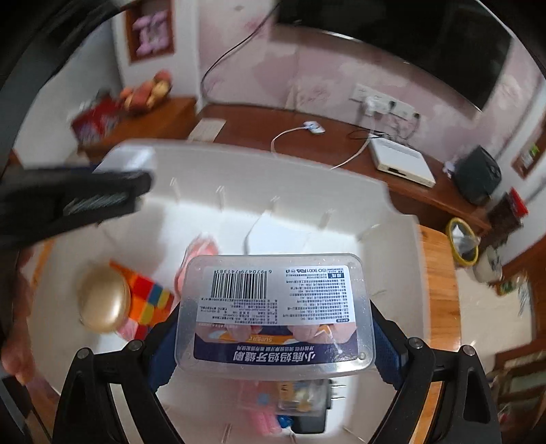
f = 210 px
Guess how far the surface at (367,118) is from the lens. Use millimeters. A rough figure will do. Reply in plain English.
It's about 855 mm away.

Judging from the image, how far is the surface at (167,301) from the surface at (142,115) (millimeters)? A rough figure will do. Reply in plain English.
They're about 894 mm apart.

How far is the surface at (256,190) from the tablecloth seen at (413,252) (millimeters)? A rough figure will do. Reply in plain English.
I can't see the tablecloth here.

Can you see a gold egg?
yes

